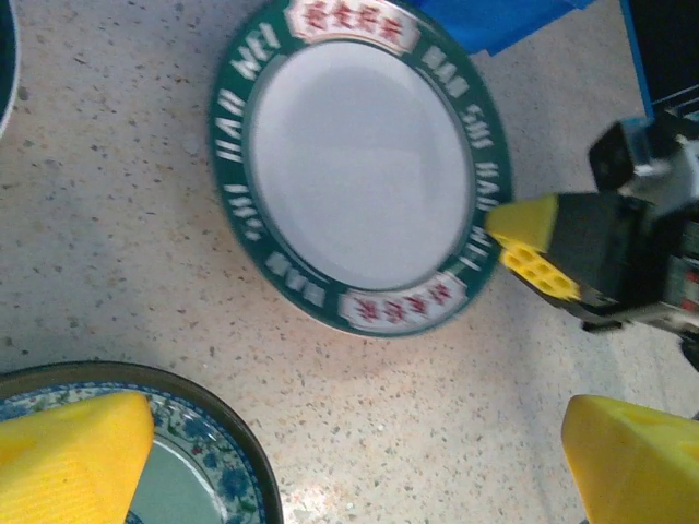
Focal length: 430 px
Which way is the small blue flower at (234, 483) from the fingertips, left or right, and how far? [centimetres]
4.9 cm left.

How far should I advance the hand so its fingertips are level with the blue bin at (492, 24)? [centimetres]
28.0 cm.

In the image from the wrist camera, what shift lines the gripper up on the blue bin? [centimetres]
9.6 cm right, 8.7 cm up.

How far forward, along the gripper's axis, is the small blue flower at (234, 483) from the tips of the jaws? [centimetres]
4.5 cm.

